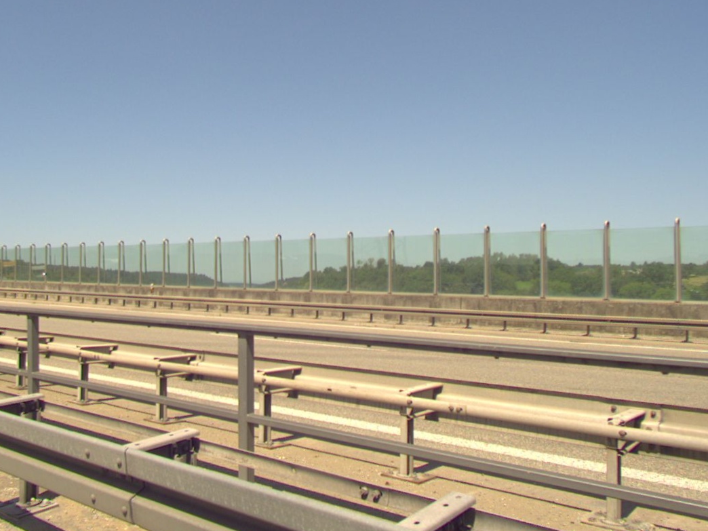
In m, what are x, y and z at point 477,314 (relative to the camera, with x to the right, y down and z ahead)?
(4.10, 1.61, 23.89)

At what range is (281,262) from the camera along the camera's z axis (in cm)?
3066

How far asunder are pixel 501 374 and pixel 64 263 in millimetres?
34836

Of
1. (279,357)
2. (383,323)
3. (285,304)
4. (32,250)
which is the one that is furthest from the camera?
(32,250)

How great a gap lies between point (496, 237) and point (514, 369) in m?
12.3

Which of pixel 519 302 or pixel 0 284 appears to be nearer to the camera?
pixel 519 302

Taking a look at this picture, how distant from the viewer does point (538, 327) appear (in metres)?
24.0

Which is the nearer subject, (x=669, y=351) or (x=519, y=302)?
(x=669, y=351)

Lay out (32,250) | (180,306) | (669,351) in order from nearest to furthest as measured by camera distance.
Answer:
1. (669,351)
2. (180,306)
3. (32,250)

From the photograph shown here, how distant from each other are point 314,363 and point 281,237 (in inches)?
687

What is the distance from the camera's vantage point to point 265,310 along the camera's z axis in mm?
29417

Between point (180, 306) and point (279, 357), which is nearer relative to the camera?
point (279, 357)

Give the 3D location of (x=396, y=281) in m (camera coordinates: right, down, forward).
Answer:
(1.59, 0.60, 27.25)

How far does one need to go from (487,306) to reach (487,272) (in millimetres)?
1170

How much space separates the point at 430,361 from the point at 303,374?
393 centimetres

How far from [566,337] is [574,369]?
9078mm

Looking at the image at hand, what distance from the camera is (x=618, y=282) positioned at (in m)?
23.0

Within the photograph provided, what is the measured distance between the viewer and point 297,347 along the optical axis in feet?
55.4

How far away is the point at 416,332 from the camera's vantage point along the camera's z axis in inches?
972

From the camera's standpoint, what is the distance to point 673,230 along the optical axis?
72.5ft

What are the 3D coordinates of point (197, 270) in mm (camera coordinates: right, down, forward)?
(-8105, 251, 34270)

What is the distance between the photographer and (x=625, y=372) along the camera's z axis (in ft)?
43.9

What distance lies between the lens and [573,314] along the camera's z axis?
23.4m
